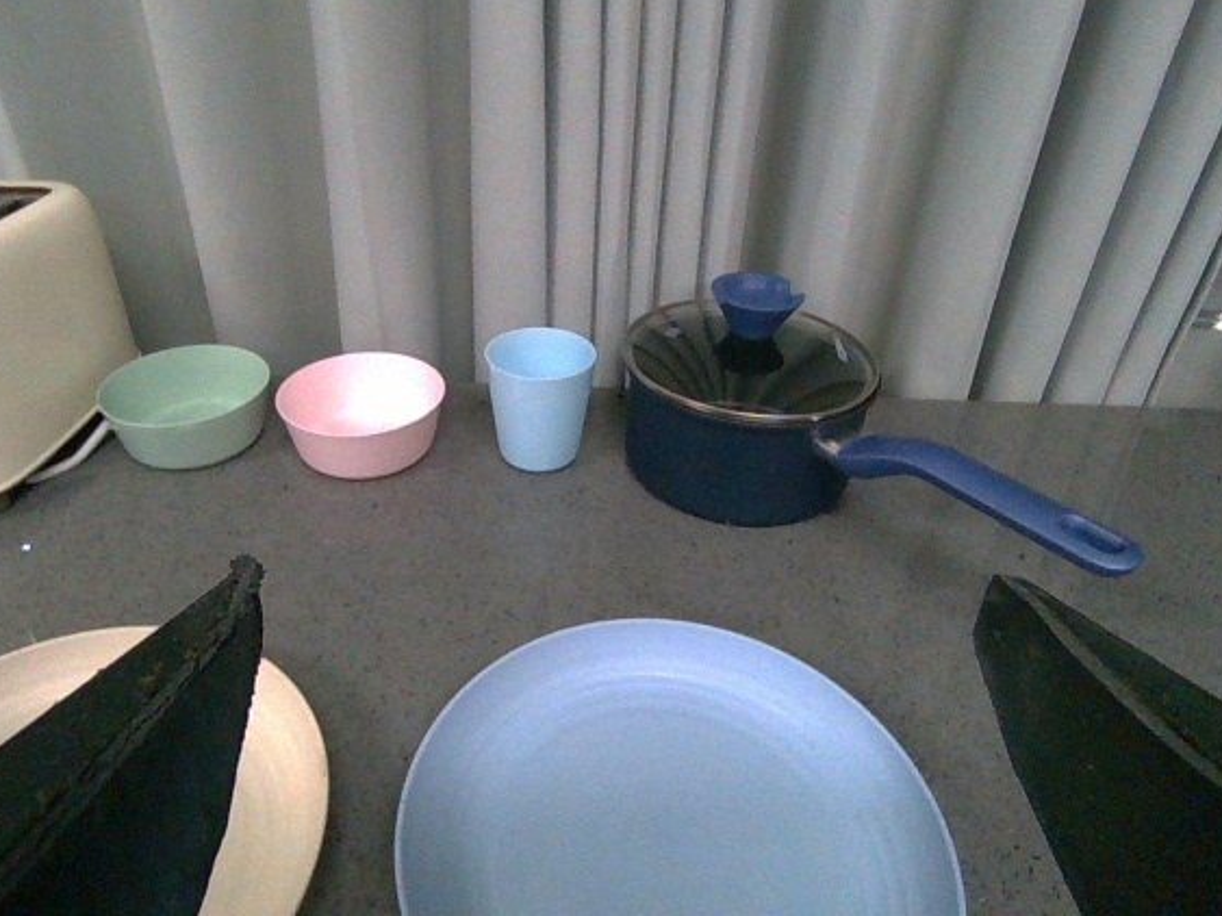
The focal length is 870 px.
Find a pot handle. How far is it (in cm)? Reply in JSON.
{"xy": [988, 498], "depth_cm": 44.1}
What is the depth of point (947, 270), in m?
0.652
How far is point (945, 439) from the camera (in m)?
0.651
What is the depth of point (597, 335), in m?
0.687
